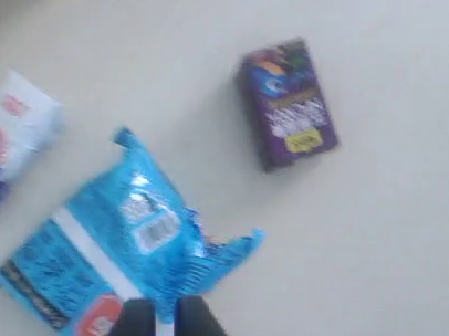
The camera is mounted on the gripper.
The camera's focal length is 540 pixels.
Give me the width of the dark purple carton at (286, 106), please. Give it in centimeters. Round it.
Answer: Maybe 5 centimeters.
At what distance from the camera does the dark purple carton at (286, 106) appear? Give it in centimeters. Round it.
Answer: Roughly 38 centimeters from the viewpoint.
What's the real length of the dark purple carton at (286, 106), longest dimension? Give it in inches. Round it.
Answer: I'd put the dark purple carton at (286, 106) at 3 inches.
